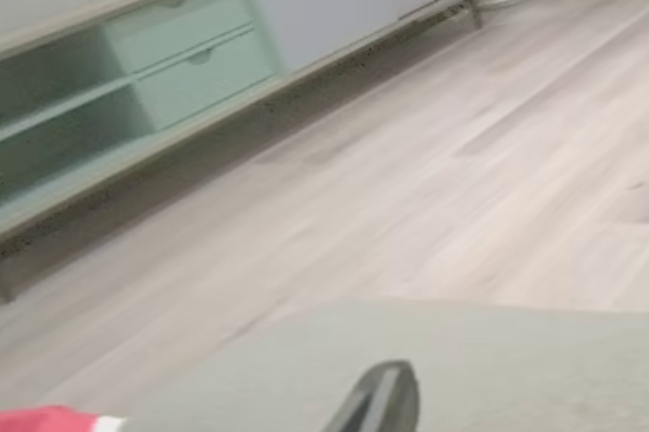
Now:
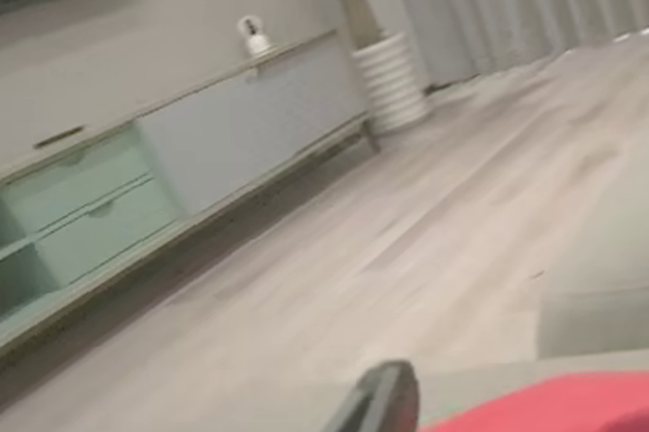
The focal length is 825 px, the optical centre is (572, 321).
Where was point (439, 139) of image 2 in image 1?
[545, 21]
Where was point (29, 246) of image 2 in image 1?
[127, 87]
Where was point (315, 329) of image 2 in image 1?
[402, 209]
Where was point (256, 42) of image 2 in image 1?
out of view
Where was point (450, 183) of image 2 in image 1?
[553, 71]
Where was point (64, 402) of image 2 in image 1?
[150, 248]
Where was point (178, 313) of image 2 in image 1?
[266, 173]
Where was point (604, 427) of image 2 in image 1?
out of view
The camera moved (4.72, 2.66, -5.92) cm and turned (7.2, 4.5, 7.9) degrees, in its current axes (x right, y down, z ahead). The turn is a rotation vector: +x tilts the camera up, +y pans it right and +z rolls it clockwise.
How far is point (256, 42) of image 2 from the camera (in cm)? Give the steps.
Match in image 1: out of view, so can't triangulate
Estimated depth ≈ 312.2 cm
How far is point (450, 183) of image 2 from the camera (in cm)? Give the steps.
Match in image 1: (553, 71)
Lens distortion: small
With the camera's turn undone = (553, 71) rotated by (-7.2, -4.5, -7.9) degrees = (463, 188)
Shift in x = 463 − 450 = 13 px
Pixels from centre = 463 − 572 = -109 px
Depth = (focal length × move right − pixels from centre × move ahead) ÷ shift = (825 × 4.72 − (-109) × (-5.92)) ÷ 13 = (3894 − 645.28) ÷ 13 = 3248.72 ÷ 13 = 249.9 cm
